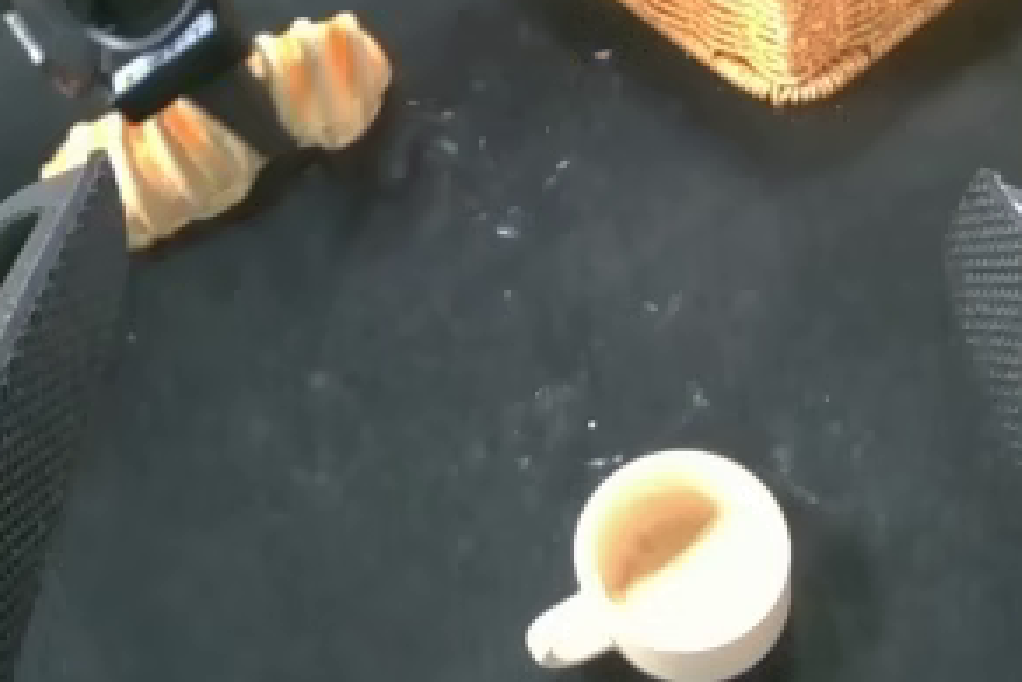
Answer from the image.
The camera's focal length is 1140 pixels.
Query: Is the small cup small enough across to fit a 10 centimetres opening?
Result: Yes
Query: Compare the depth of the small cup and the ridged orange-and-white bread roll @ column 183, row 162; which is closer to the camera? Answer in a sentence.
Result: I'd say the small cup.
